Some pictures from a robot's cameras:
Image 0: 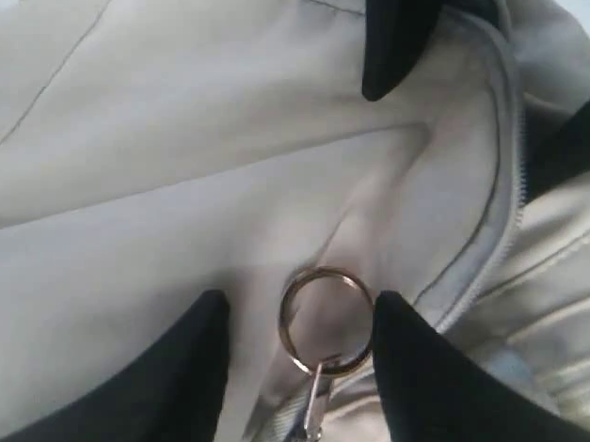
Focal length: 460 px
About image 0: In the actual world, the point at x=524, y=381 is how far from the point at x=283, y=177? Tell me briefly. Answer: roughly 8.8 centimetres
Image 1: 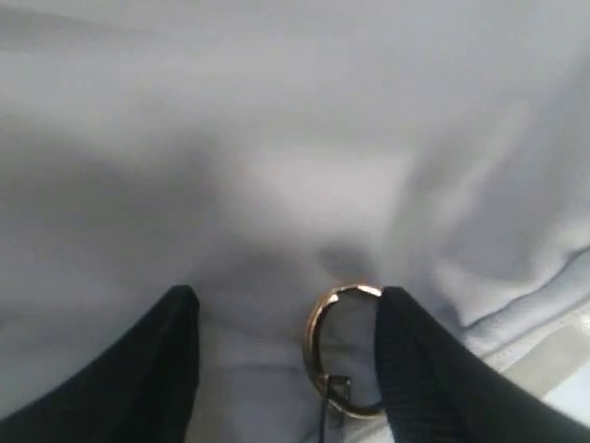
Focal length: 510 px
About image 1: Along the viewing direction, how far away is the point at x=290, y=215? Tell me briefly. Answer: 13.4 centimetres.
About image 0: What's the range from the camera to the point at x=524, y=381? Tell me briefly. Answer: That's 12.7 centimetres.
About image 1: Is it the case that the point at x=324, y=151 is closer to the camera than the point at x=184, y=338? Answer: No
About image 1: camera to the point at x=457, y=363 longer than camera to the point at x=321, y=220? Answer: No
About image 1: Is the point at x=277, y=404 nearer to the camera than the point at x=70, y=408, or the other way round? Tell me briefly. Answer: The closer one is the point at x=70, y=408.
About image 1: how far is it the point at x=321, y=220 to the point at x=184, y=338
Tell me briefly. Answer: 5.0 centimetres or so.
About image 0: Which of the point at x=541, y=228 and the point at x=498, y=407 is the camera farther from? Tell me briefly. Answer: The point at x=541, y=228 is the farther one.
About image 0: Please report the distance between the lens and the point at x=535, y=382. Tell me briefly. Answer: 12.6 centimetres, roughly.
